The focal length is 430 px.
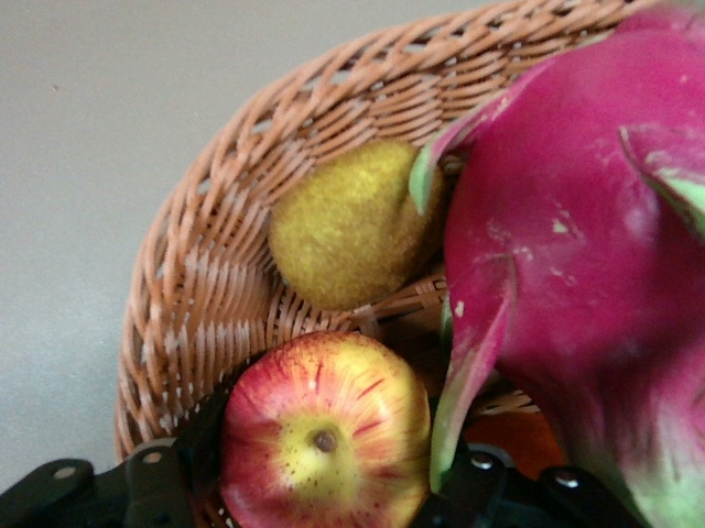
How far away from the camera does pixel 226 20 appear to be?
0.204 m

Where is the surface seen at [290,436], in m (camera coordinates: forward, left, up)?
(0.123, 0.019, -0.049)

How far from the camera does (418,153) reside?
0.463ft

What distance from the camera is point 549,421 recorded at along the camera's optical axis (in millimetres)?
125

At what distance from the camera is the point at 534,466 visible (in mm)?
140

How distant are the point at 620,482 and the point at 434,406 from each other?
5.6 centimetres

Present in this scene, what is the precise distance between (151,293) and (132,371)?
2.5cm

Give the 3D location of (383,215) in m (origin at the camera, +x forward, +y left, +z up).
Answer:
(0.133, -0.009, 0.017)

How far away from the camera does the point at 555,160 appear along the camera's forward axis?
0.104m

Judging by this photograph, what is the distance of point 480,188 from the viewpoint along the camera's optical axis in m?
0.118

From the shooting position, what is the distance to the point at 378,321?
189 mm

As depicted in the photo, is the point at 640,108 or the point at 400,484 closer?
the point at 640,108

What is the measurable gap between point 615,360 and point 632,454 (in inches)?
0.90

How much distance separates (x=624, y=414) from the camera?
0.104 meters

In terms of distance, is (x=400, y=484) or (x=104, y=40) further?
(x=104, y=40)

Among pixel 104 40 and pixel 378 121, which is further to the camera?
pixel 104 40

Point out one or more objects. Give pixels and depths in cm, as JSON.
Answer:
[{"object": "apple", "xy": [325, 441], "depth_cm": 12.3}]

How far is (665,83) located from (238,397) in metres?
0.139
